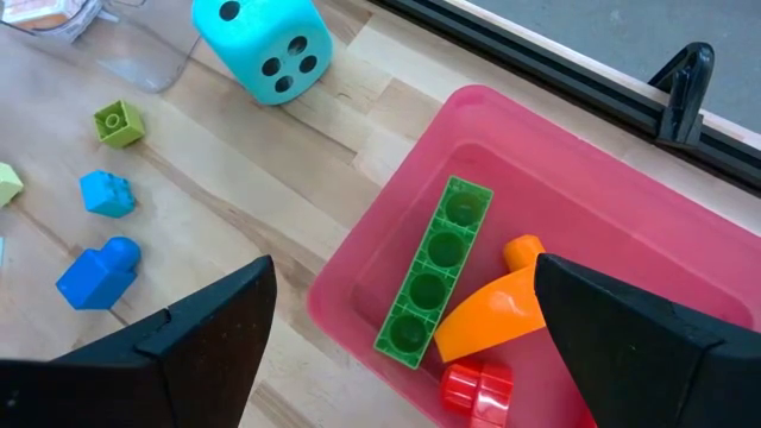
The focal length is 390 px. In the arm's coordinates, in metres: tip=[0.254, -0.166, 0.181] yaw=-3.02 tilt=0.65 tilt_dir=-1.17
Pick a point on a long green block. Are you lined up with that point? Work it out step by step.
Long green block: at (413, 316)
Spot straight below the gripper: (442, 299)
Gap right in the picture ≈ -0.019 m
Gap up in the picture ≈ -0.011 m
Picture right, in the arm's axes = (cos(yaw), sin(yaw)) = (cos(-3.02), sin(-3.02)) = (-0.993, -0.121)
Picture up, in the arm's axes = (-sin(yaw), cos(yaw)) = (0.121, -0.993)
Move = gap right * picture right + gap up * picture up = -0.019 * (-0.993, -0.121) + (-0.011) * (0.121, -0.993) = (0.018, 0.013) m
New position = tip + move = (0.254, -0.166) + (0.018, 0.013) = (0.272, -0.153) m
Length of the move = sqrt(0.018^2 + 0.013^2) = 0.022 m
Lined up (within 0.02 m)? 0.022 >= 0.02, so no
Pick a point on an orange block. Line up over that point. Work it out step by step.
Orange block: at (497, 314)
Spot straight below the gripper: (442, 299)
Gap right in the picture ≈ 0.034 m
Gap up in the picture ≈ -0.009 m
Picture right, in the arm's axes = (cos(yaw), sin(yaw)) = (cos(-3.02), sin(-3.02)) = (-0.993, -0.121)
Picture up, in the arm's axes = (-sin(yaw), cos(yaw)) = (0.121, -0.993)
Move = gap right * picture right + gap up * picture up = 0.034 * (-0.993, -0.121) + (-0.009) * (0.121, -0.993) = (-0.035, 0.005) m
New position = tip + move = (0.254, -0.166) + (-0.035, 0.005) = (0.219, -0.161) m
Length of the move = sqrt((-0.035)^2 + 0.005^2) = 0.035 m
Already lined up (within 0.02 m)? 0.035 >= 0.02, so no
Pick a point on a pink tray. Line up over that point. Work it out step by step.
Pink tray: at (609, 219)
Spot straight below the gripper: (442, 299)
Gap right in the picture ≈ 0.122 m
Gap up in the picture ≈ 0.058 m
Picture right, in the arm's axes = (cos(yaw), sin(yaw)) = (cos(-3.02), sin(-3.02)) = (-0.993, -0.121)
Picture up, in the arm's axes = (-sin(yaw), cos(yaw)) = (0.121, -0.993)
Move = gap right * picture right + gap up * picture up = 0.122 * (-0.993, -0.121) + 0.058 * (0.121, -0.993) = (-0.114, -0.072) m
New position = tip + move = (0.254, -0.166) + (-0.114, -0.072) = (0.140, -0.238) m
Length of the move = sqrt((-0.114)^2 + (-0.072)^2) = 0.135 m
Already lined up (within 0.02 m)? 0.135 >= 0.02, so no
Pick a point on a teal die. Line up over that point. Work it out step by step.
Teal die: at (265, 35)
Spot straight below the gripper: (442, 299)
Gap right in the picture ≈ -0.114 m
Gap up in the picture ≈ 0.182 m
Picture right, in the arm's axes = (cos(yaw), sin(yaw)) = (cos(-3.02), sin(-3.02)) = (-0.993, -0.121)
Picture up, in the arm's axes = (-sin(yaw), cos(yaw)) = (0.121, -0.993)
Move = gap right * picture right + gap up * picture up = -0.114 * (-0.993, -0.121) + 0.182 * (0.121, -0.993) = (0.135, -0.167) m
New position = tip + move = (0.254, -0.166) + (0.135, -0.167) = (0.389, -0.333) m
Length of the move = sqrt(0.135^2 + (-0.167)^2) = 0.215 m
Already lined up (within 0.02 m)? 0.215 >= 0.02, so no
